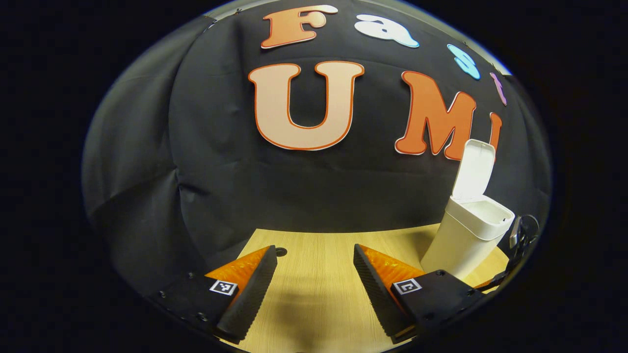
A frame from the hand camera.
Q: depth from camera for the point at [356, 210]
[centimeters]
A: 52.8 cm
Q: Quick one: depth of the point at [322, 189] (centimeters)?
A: 48.6 cm
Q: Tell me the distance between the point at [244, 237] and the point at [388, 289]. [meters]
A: 0.613 m
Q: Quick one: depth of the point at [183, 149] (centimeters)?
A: 33.3 cm
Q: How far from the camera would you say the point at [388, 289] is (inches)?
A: 2.6 in
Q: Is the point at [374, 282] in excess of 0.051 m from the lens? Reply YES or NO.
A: YES
